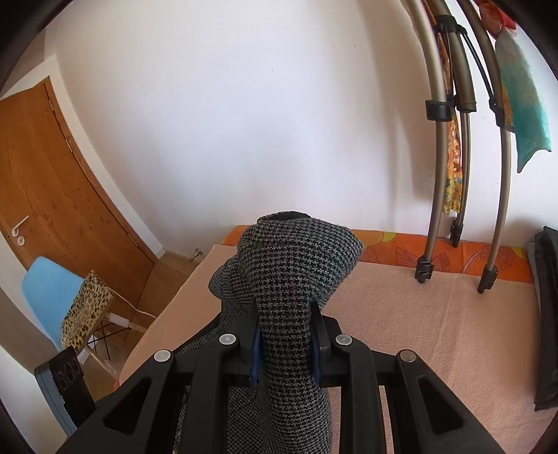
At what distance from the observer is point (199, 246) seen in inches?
41.08

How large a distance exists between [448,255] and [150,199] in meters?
1.209

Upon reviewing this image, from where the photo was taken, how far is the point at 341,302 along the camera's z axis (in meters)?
0.314

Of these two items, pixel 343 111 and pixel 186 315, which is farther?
pixel 186 315

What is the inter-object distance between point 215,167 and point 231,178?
53 mm

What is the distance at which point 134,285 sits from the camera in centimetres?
130.7

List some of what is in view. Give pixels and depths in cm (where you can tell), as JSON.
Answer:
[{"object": "blanket", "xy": [436, 321], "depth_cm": 21.9}, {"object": "orange flowered sheet", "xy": [450, 251], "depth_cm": 28.2}, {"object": "pants", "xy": [289, 269], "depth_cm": 9.7}, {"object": "wooden door", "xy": [52, 196]}, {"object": "blue chair", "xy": [49, 297]}]

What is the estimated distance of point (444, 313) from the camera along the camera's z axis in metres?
0.220

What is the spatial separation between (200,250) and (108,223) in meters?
0.826

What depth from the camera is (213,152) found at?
0.463 metres

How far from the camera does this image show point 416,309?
24.7 cm

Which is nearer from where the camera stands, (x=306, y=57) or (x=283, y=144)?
(x=306, y=57)

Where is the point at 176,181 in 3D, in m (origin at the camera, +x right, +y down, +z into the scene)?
(-0.363, -0.209, 0.668)

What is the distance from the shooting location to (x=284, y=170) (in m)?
0.409

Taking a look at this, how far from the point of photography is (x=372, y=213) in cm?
37.3

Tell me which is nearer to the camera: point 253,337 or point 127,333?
point 253,337

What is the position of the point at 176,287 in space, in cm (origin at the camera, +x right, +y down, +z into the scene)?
(-64.1, 28.2, 118.6)

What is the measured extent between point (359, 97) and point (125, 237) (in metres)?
1.666
